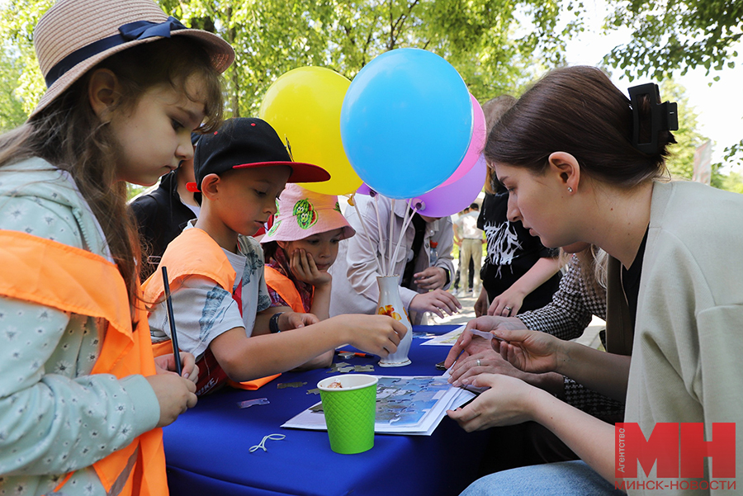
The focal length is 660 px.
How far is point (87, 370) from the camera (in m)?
0.77
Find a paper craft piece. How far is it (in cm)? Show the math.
Pixel: (400, 405)
Endpoints: (283, 425), (473, 394)
Apparent span = sqrt((473 - 283)**2 + (425 - 394)**2) = 193 px
Real span ~ 29.4 cm
Distance from the camera = focal length * real span / apparent span = 660 * 29.4 / 193 = 100.5 cm
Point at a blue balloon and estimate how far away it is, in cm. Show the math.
Pixel: (406, 122)
Endpoints: (395, 196), (418, 49)
Apparent span = sqrt((418 - 395)**2 + (196 - 49)**2) = 149 px
Real span ~ 30.4 cm
Distance from the camera = focal length * real span / apparent span = 660 * 30.4 / 149 = 134.7 cm
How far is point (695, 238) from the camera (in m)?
0.83
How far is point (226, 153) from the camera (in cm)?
120.4
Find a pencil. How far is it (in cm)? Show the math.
Pixel: (172, 323)
Endpoints: (163, 266), (179, 375)
Apparent span = sqrt((179 - 163)**2 + (375 - 266)**2) = 110 px
Real span ~ 15.0 cm
Distance from the camera = focal length * real span / apparent span = 660 * 15.0 / 110 = 90.0 cm
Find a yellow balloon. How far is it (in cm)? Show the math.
Pixel: (312, 123)
Endpoints: (291, 70), (340, 194)
Apparent span = sqrt((340 - 291)**2 + (194 - 70)**2) = 133 px
Real span ~ 32.2 cm
Distance from the camera = focal length * real span / apparent span = 660 * 32.2 / 133 = 159.8 cm
